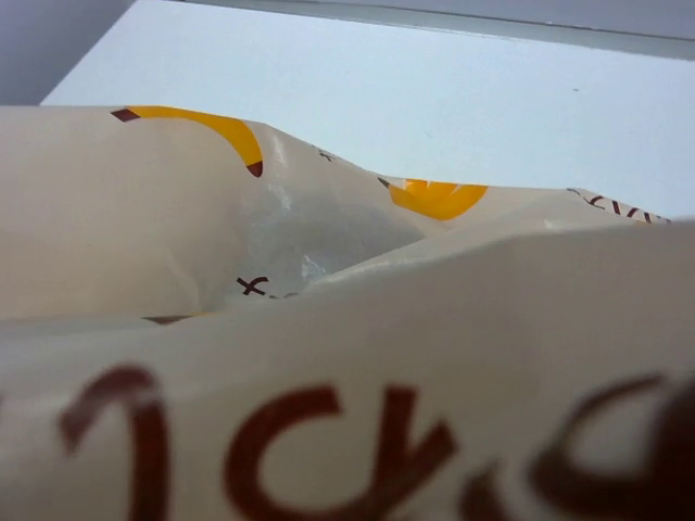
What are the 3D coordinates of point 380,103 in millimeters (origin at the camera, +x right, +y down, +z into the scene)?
(23, -97, 268)

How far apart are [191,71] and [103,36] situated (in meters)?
0.113

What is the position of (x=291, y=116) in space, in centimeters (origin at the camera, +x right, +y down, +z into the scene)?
(-3.4, -9.2, 27.5)

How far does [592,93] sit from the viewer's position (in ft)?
0.803

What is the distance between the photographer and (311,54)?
0.987ft

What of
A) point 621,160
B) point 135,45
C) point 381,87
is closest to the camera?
point 621,160

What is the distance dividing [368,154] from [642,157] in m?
0.144

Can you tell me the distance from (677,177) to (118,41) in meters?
0.405

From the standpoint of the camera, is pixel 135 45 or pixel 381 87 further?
pixel 135 45

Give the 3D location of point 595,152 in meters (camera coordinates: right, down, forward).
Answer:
(0.135, -0.057, 0.226)

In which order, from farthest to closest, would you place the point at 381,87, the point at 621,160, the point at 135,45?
the point at 135,45 > the point at 381,87 > the point at 621,160

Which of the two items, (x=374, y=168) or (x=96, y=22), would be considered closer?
(x=374, y=168)

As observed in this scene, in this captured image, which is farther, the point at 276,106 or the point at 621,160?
the point at 276,106

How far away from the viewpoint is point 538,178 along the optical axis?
0.737ft

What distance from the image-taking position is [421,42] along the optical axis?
288mm

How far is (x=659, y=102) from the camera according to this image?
23.4 centimetres

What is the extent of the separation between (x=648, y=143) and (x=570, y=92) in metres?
0.052

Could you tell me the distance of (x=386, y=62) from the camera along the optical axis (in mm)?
285

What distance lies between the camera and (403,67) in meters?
0.280

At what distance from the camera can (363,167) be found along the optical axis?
246mm

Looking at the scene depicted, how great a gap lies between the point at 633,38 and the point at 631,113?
62 mm

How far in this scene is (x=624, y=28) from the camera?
0.869 ft
